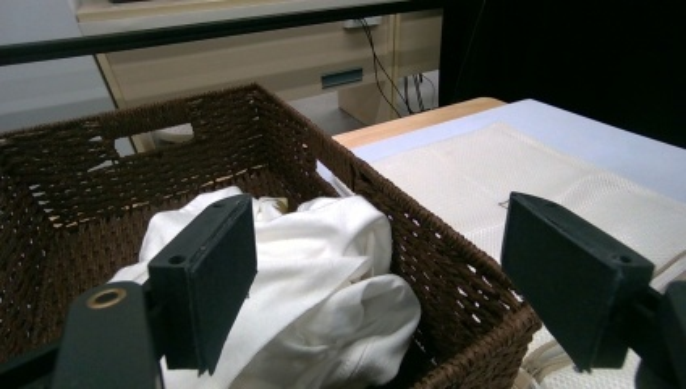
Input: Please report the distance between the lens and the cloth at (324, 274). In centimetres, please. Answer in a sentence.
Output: The range from the camera to the cloth at (324, 274) is 18.8 cm.
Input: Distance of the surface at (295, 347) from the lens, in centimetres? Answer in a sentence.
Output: The surface at (295, 347) is at a depth of 17.2 cm.
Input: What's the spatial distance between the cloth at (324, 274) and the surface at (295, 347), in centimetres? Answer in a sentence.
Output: The cloth at (324, 274) and the surface at (295, 347) are 3.9 cm apart.
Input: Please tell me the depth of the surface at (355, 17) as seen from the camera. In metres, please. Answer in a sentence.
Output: Along the camera's viewing axis, the surface at (355, 17) is 1.198 m out.
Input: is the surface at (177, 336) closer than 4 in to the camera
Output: Yes.
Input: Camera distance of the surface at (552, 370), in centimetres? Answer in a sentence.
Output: The surface at (552, 370) sits 23.4 cm from the camera.
